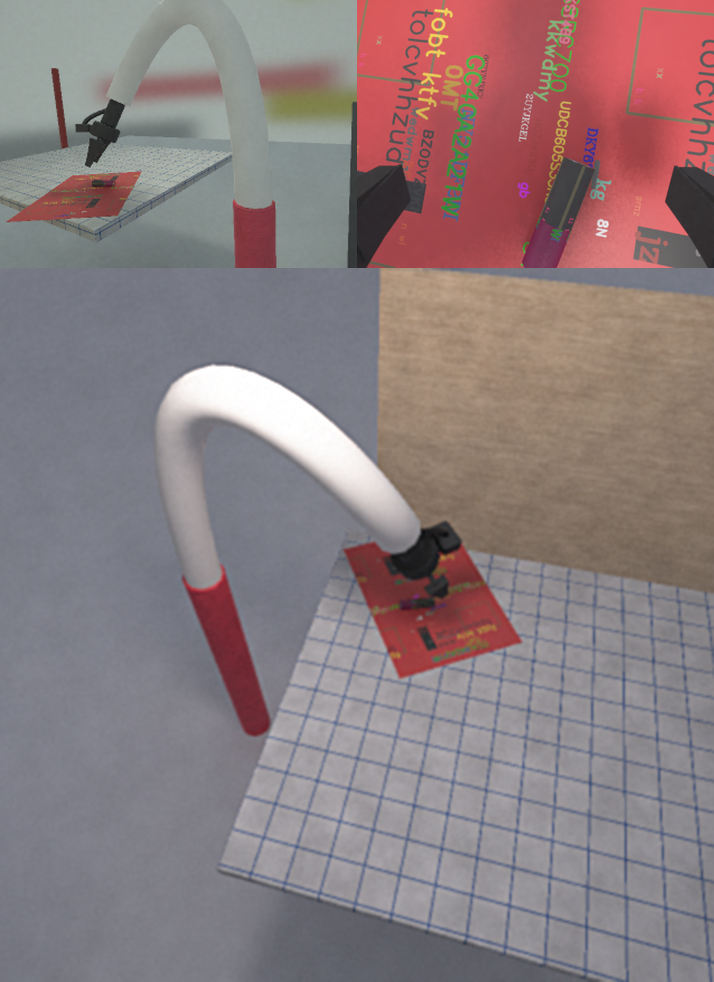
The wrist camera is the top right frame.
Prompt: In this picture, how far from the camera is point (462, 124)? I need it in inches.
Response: That's 7.0 in.

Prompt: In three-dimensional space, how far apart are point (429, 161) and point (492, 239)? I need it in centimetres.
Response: They're about 7.0 cm apart.

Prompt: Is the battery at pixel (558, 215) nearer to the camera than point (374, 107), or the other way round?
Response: The nearer one is the battery at pixel (558, 215).

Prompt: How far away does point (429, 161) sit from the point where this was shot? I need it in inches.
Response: Point (429, 161) sits about 7.1 in away.

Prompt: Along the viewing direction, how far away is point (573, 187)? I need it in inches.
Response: I'd estimate 5.7 in.

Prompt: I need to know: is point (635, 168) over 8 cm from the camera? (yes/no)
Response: Yes.

